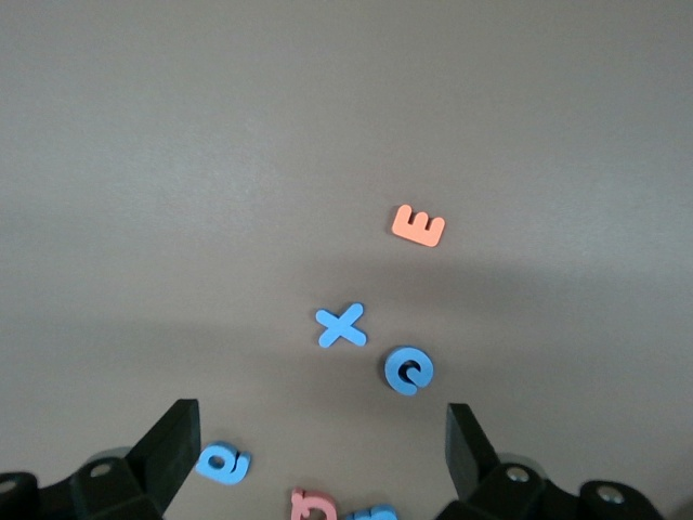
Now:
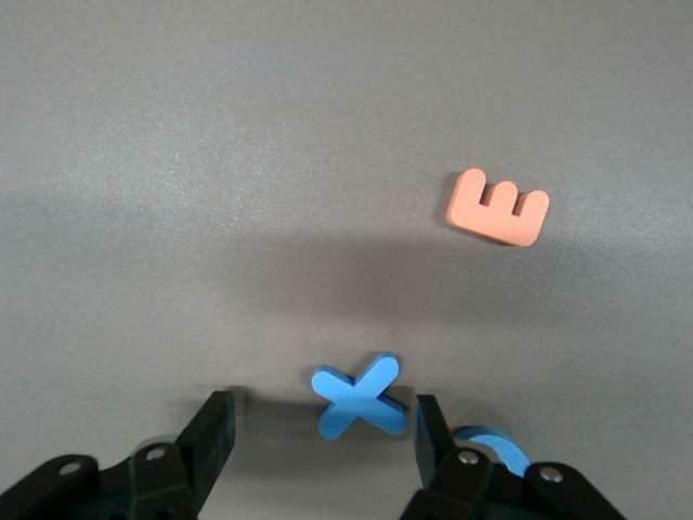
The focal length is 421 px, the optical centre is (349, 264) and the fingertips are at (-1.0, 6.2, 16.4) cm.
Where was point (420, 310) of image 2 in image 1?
[375, 279]
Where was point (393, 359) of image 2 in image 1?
[359, 304]
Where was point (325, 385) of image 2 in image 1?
[323, 318]
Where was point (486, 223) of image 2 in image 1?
[411, 233]
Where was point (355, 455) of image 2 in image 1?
[338, 358]
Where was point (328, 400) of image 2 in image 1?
[325, 326]
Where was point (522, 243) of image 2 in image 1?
[430, 244]
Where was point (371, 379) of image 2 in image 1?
[348, 315]
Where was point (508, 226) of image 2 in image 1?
[422, 236]
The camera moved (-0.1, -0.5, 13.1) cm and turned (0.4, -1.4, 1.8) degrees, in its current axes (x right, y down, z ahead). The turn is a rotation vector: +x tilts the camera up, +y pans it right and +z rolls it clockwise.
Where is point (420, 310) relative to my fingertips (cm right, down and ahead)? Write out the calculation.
In image 1: (375, 279)
Lens distortion: small
With the camera's turn undone = (375, 279) rotated by (-0.4, 1.4, -1.8) degrees = (386, 281)
Shift in x = 386 - 420 = -34 px
Pixels from centre = 386 - 349 = 37 px
Depth = (focal length · move right - pixels from centre · move ahead) / shift = (421 · (-0.1) - 37 · 13.1) / (-34) = (-42.1 - 484.7) / (-34) = -526.8 / (-34) = 15.5 cm
Right of the camera = (x - centre x) · depth / focal length = (420 - 349) · 15.5 / 421 = 2.6 cm
Down from the camera = (y - centre y) · depth / focal length = (310 - 264) · 15.5 / 421 = 1.7 cm
Offset = (right, down, depth) - fingertips = (2.6, 1.7, 15.5) - (-1.0, 6.2, 16.4) = (3.6, -4.5, -0.9) cm
Is that point where the fingertips would close? no
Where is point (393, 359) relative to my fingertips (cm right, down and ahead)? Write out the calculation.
In image 1: (359, 304)
Lens distortion: small
With the camera's turn undone = (359, 304) rotated by (-0.4, 1.4, -1.8) degrees = (371, 307)
Shift in y = 307 - 359 = -52 px
Pixels from centre = 307 - 264 = 43 px
Depth = (focal length · move down - pixels from centre · move ahead) / shift = (421 · (-0.5) - 43 · 13.1) / (-52) = (-210.5 - 563.3) / (-52) = -773.8 / (-52) = 14.9 cm
Right of the camera = (x - centre x) · depth / focal length = (393 - 349) · 14.9 / 421 = 1.6 cm
Down from the camera = (y - centre y) · depth / focal length = (359 - 264) · 14.9 / 421 = 3.4 cm
Offset = (right, down, depth) - fingertips = (1.6, 3.4, 14.9) - (-1.0, 6.2, 16.4) = (2.6, -2.8, -1.5) cm
Is that point where the fingertips would close? no
